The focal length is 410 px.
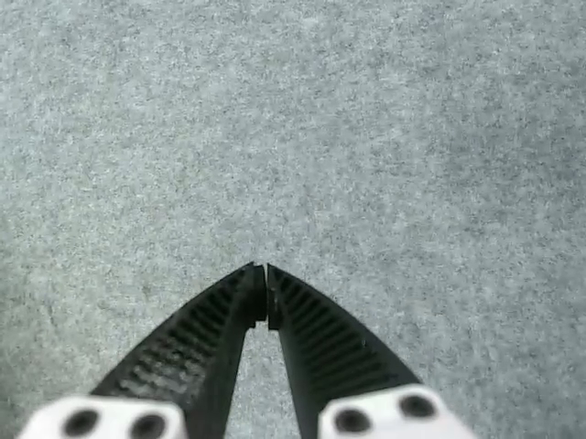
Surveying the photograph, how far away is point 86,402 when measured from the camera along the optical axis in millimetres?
77

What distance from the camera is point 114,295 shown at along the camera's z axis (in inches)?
11.85

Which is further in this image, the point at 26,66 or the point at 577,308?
the point at 26,66

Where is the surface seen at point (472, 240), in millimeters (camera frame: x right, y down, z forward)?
(108, 15, 244)

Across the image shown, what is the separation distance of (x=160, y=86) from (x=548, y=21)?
0.835 feet

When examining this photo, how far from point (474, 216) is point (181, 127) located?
0.668ft

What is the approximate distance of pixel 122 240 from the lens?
0.304 metres

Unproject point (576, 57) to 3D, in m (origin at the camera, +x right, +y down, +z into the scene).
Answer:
(0.166, -0.090, 0.239)

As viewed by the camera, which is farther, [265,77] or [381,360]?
[265,77]

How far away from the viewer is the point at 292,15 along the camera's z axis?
0.931ft

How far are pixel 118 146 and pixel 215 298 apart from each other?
0.236 metres

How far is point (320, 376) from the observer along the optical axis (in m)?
0.090

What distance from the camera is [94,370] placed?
0.981 feet

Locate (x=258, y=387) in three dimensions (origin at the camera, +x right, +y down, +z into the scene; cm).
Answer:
(-1.9, 11.2, 26.9)

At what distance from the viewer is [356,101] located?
10.59 inches

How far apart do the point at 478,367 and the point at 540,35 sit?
0.197 m

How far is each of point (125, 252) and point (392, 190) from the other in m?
0.192

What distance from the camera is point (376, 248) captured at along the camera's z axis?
258mm

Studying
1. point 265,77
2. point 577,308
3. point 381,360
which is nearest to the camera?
point 381,360

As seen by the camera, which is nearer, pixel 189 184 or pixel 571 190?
pixel 571 190

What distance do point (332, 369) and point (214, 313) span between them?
0.112 ft

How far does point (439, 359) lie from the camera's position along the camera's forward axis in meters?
0.243

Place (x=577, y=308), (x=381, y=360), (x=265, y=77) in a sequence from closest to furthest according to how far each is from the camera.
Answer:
(x=381, y=360) → (x=577, y=308) → (x=265, y=77)
